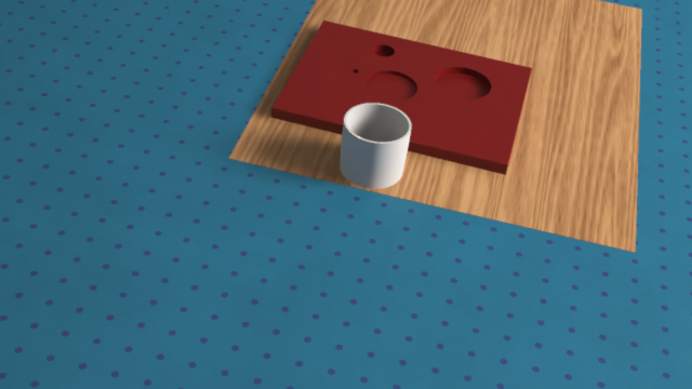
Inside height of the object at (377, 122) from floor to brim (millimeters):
39 millimetres
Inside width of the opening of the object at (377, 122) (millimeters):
46 millimetres
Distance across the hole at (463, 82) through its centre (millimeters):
47 millimetres
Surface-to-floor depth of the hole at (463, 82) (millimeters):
6 millimetres
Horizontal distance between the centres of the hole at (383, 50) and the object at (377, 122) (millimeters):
151 millimetres
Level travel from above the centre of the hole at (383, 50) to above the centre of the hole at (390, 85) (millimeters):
52 millimetres
